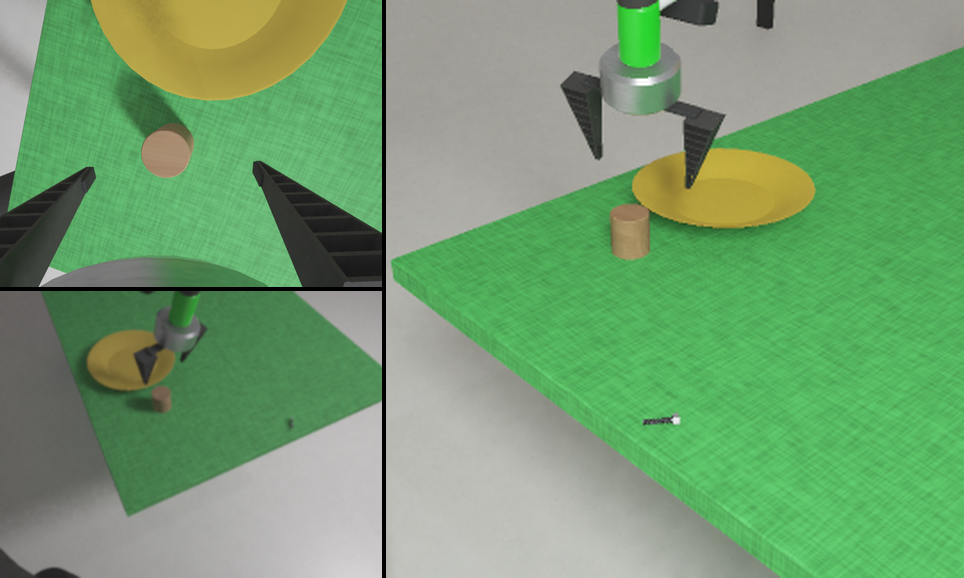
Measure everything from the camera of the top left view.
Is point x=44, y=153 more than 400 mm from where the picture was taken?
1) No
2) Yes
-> 1)
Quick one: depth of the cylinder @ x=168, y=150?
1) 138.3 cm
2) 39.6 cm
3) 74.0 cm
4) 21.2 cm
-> 4)
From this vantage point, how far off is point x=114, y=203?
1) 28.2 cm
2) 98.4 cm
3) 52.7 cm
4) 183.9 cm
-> 1)
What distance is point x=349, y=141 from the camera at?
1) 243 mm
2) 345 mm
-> 1)
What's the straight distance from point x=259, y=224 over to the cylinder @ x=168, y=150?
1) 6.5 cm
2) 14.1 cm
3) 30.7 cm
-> 2)
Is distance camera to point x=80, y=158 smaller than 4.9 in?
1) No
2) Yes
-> 1)
